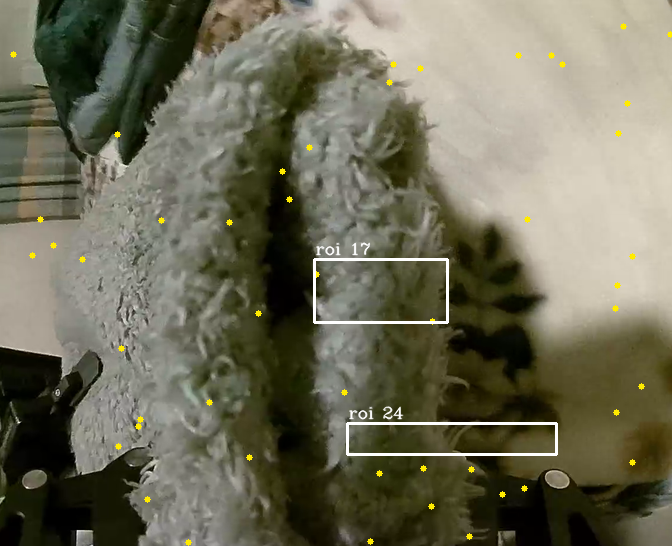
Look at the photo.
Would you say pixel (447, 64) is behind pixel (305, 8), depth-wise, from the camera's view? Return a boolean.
False
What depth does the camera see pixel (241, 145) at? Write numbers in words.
Sixty millimetres.
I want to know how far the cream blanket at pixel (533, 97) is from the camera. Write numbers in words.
One hundred twenty-nine millimetres.
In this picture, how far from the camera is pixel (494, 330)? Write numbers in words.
One hundred fifty-eight millimetres.
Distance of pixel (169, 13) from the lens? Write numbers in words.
Two hundred ninety-eight millimetres.
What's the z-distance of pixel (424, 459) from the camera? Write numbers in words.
Sixty-two millimetres.
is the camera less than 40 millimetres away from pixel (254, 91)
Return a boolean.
False
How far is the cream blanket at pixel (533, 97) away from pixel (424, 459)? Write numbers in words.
One hundred forty-six millimetres.
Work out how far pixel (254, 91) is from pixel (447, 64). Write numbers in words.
One hundred twenty-eight millimetres.
